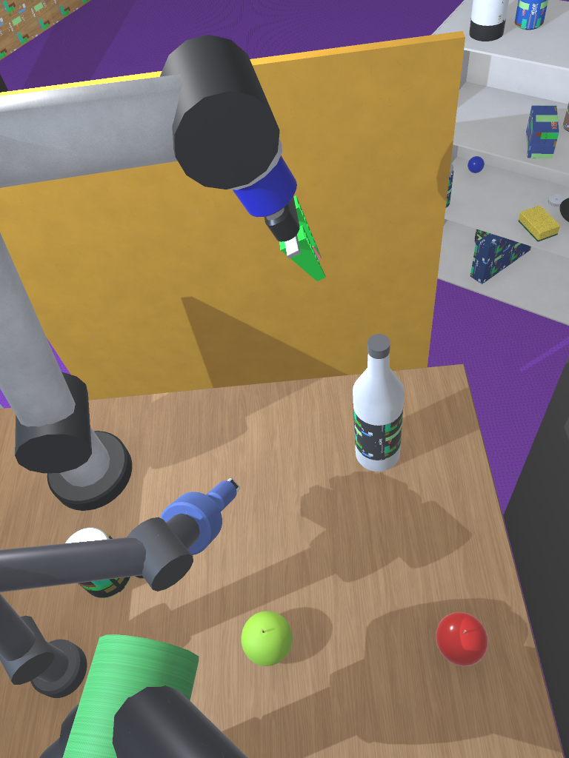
Does the bottle at (378, 409) appear closer to the camera than the spot at (162, 148) in this picture? True or false? false
depth from camera for the spot at (350, 368)
No need to be exact. about 1.68 meters
what is distance of the spot at (185, 186) to the camera
No need to be exact. about 1.19 meters
